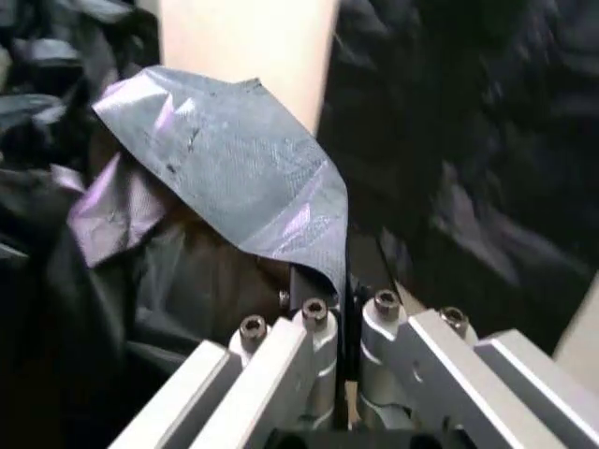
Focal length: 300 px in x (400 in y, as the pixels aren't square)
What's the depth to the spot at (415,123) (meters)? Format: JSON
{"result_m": 0.329}

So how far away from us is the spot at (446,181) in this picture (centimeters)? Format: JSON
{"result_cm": 31.8}

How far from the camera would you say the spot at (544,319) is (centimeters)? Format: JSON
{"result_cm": 27.1}

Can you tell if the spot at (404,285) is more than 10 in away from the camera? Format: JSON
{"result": true}

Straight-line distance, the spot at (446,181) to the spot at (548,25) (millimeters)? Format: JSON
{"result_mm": 123}

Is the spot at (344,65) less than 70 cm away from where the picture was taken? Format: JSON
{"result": true}

